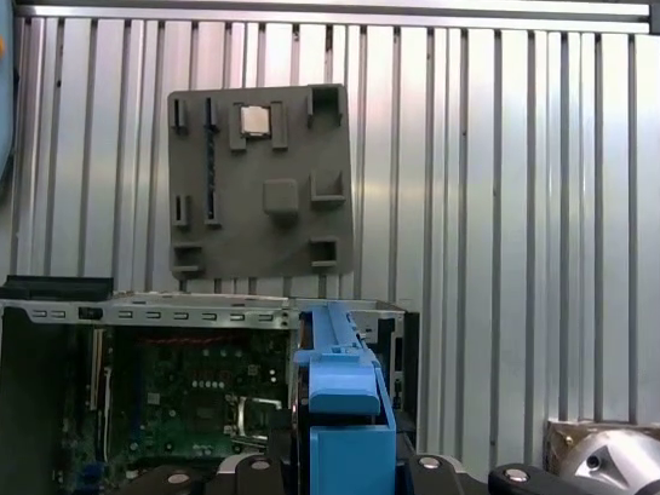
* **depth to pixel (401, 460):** 122 millimeters
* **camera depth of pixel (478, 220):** 565 millimeters
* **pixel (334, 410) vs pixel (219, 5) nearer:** Pixel (334, 410)
